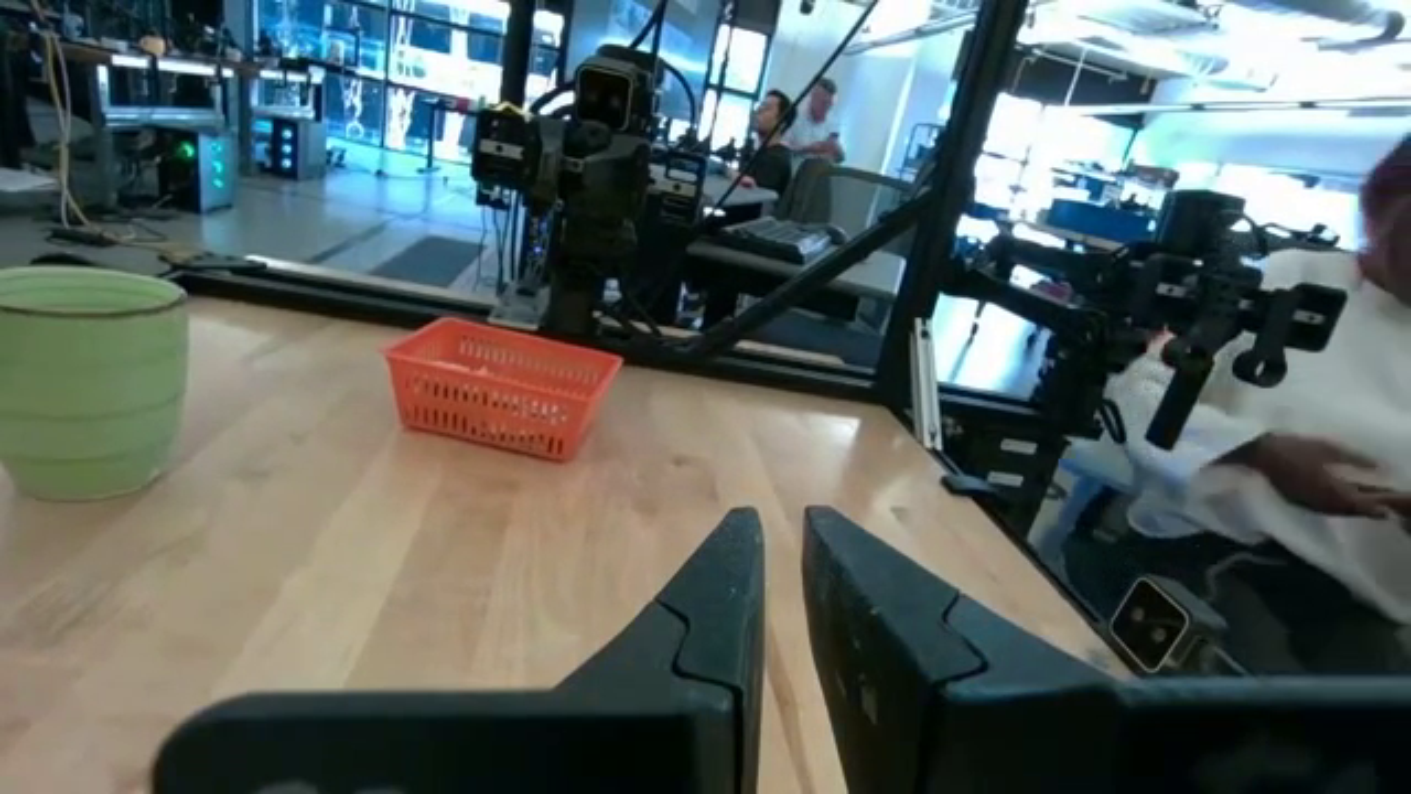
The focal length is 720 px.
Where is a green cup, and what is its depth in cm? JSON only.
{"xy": [91, 320], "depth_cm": 32.4}
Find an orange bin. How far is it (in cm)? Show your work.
Pixel: (497, 387)
Endpoints: (388, 362), (595, 409)
Apparent size = sqrt((595 - 388)^2 + (409 - 362)^2) = 212 px
Real size: about 14.4 cm
Depth = focal length * real size / apparent size = 720 * 14.4 / 212 = 48.9 cm
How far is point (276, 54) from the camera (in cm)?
421.7
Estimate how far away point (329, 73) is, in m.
4.265
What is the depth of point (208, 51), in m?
4.065
